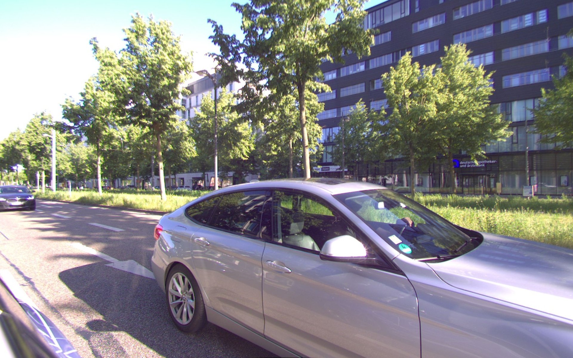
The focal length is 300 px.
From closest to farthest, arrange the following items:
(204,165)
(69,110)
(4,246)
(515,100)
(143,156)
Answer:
(4,246) → (69,110) → (515,100) → (143,156) → (204,165)

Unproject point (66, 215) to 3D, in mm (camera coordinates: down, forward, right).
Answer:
(1854, 15041, -10885)

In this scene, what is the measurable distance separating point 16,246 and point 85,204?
1611 centimetres

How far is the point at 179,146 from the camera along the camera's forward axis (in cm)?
3743

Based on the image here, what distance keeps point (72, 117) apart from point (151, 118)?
10.1m

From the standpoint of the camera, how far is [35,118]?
36.3 metres

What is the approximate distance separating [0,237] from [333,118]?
47.4 meters

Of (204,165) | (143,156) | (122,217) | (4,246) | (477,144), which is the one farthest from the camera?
(204,165)

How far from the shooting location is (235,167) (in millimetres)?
44120

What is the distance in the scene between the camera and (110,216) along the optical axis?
14.2 m

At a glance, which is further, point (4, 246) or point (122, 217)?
point (122, 217)

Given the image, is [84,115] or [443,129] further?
[84,115]

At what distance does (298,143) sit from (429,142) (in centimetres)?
1219

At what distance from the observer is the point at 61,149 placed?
119ft

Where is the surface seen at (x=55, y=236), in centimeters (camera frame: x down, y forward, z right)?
(170, 887, -675)

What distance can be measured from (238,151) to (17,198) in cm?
1936

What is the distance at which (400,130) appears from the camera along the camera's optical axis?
1856cm

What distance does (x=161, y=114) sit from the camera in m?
15.5

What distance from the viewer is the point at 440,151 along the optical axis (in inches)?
1206

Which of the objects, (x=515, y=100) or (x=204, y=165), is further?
(x=204, y=165)

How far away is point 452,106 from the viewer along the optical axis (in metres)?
24.5

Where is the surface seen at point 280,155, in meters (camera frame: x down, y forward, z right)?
(-2.73, 37.88, -0.17)

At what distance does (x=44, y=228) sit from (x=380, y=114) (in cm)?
1761
